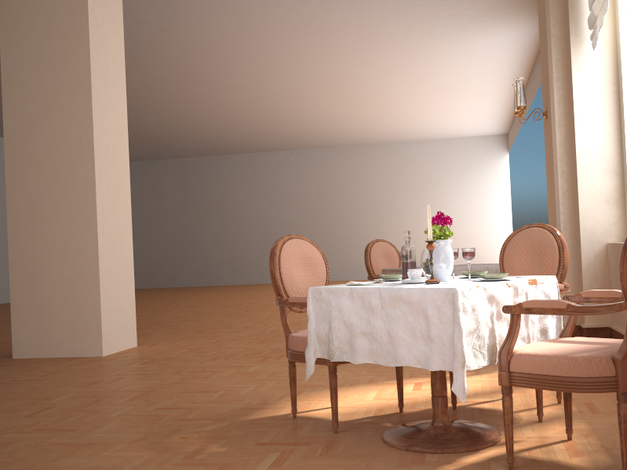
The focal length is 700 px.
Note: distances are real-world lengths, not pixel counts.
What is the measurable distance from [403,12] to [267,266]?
12744 mm

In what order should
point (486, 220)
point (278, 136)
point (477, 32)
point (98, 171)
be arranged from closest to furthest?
1. point (98, 171)
2. point (477, 32)
3. point (278, 136)
4. point (486, 220)

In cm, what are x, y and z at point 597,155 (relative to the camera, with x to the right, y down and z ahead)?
(225, -63, 544)

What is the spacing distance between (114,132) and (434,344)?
16.3ft

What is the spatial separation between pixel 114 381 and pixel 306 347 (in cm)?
217

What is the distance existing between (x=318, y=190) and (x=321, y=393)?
667 inches

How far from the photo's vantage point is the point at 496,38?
34.7 feet

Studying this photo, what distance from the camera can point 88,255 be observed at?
6.31 m

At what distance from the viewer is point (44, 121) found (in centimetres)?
643

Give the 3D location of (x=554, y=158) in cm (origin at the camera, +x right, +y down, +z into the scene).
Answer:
(200, -64, 571)

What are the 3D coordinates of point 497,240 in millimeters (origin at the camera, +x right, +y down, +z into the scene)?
(5278, 156, 19711)

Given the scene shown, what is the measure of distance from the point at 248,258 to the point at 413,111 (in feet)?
25.2

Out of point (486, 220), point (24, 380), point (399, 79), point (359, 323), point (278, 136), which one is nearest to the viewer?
point (359, 323)

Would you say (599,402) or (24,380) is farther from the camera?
(24,380)

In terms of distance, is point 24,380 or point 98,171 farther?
point 98,171

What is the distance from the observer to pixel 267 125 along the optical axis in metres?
16.9

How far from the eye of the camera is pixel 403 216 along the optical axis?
2029cm

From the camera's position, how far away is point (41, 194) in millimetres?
6419

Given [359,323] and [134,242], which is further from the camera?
[134,242]

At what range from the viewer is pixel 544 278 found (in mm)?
2934

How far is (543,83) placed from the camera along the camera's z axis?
20.1ft

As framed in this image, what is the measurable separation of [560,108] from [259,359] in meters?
3.21

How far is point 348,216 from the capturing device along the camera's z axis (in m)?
20.7
